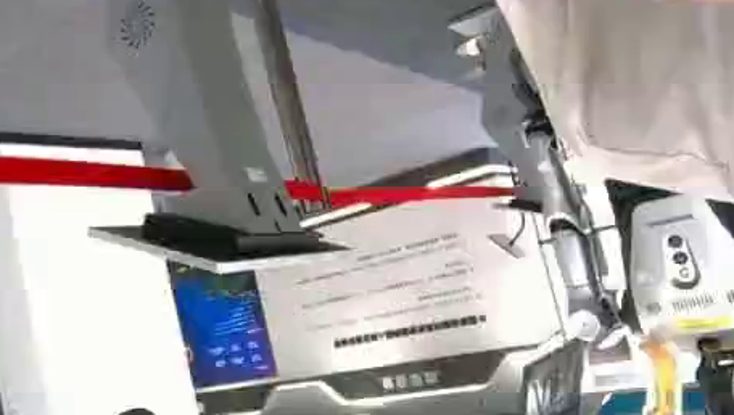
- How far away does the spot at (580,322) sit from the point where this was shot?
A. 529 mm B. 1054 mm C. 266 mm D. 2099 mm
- D
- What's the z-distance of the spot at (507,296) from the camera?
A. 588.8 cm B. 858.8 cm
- B
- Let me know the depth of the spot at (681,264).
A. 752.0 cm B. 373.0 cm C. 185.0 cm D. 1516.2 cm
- C
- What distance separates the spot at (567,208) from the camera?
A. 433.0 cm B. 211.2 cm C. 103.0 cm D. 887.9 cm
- B
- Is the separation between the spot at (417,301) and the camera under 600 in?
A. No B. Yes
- B
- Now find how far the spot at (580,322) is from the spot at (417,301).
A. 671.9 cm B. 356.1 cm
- A
